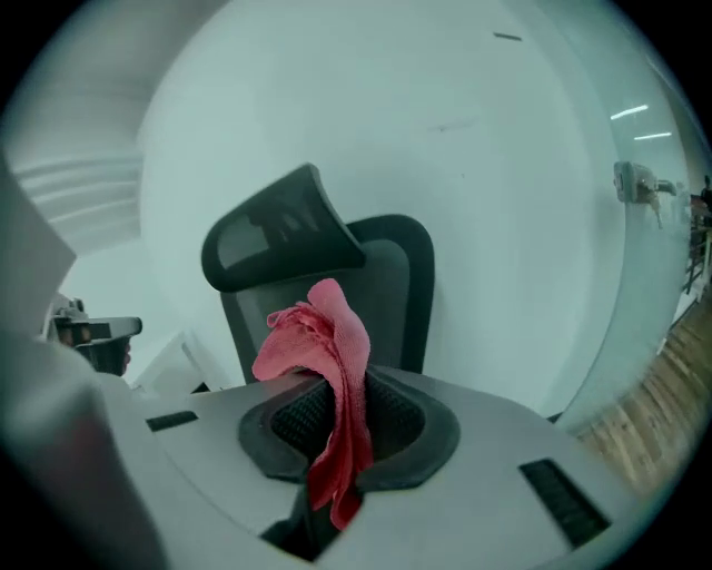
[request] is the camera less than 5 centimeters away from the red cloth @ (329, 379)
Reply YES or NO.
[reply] NO
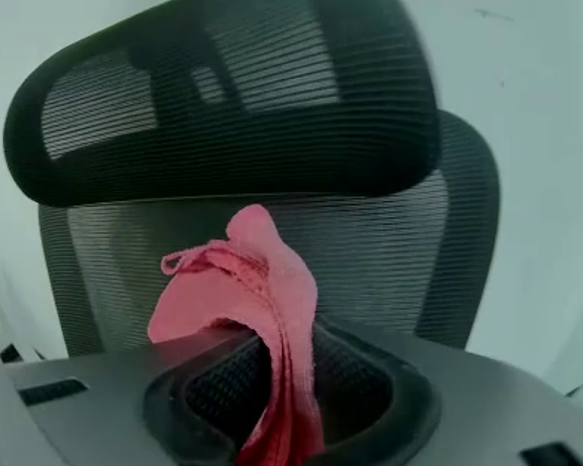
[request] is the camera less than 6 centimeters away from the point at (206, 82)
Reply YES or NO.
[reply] NO
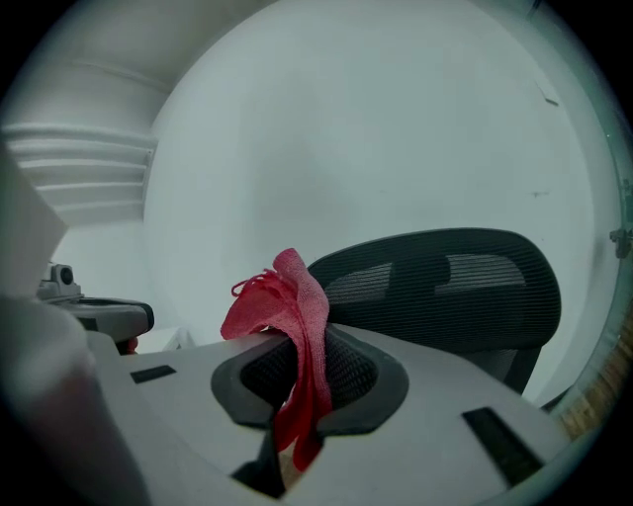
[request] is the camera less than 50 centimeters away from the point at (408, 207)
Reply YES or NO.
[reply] YES
